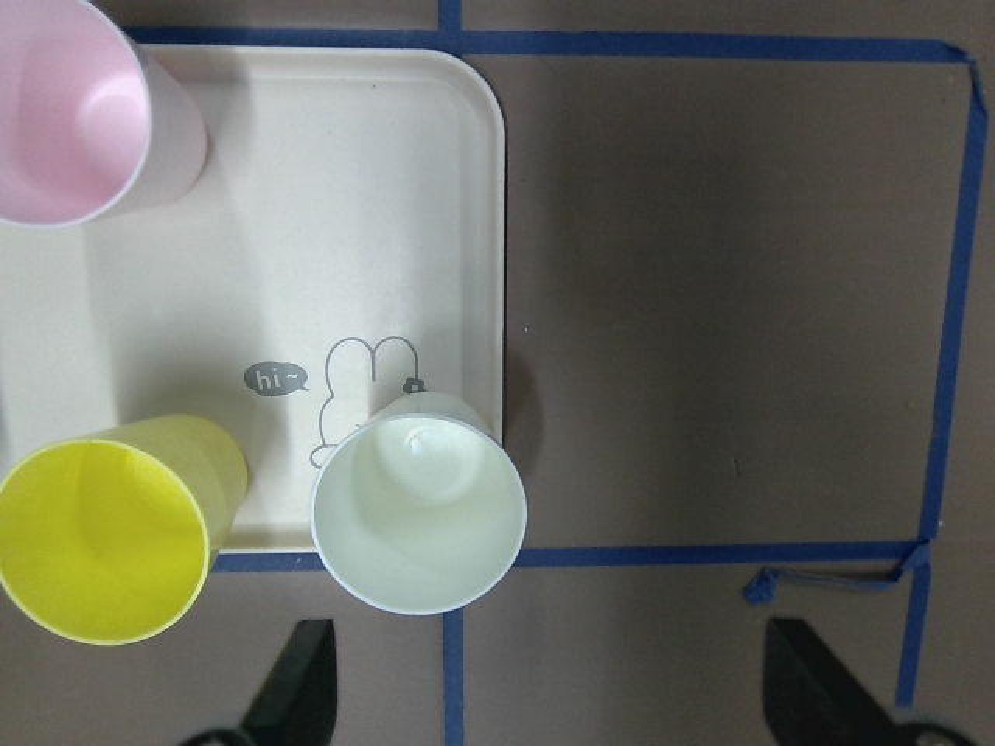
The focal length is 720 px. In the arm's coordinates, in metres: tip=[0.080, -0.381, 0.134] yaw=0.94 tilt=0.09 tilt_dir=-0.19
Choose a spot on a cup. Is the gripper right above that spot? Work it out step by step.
Cup: at (420, 493)
Going straight down, the gripper lands at: (525, 480)
Offset right in the image ≈ -0.042 m
Offset up in the image ≈ -0.019 m
Image right, in the arm's axes = (cos(yaw), sin(yaw)) = (cos(0.94), sin(0.94)) = (0.590, 0.808)
Image up, in the arm's axes = (-sin(yaw), cos(yaw)) = (-0.808, 0.590)
Move = offset right × image right + offset up × image up = -0.042 × (0.590, 0.808) + (-0.019) × (-0.808, 0.590) = (-0.009, -0.045) m
Goal = tip + move = (0.080, -0.381) + (-0.009, -0.045) = (0.071, -0.426) m
Distance to move = √((-0.009)² + (-0.045)²) = 0.046 m
Lined up (within 0.02 m)? 0.046 ≥ 0.02, so no
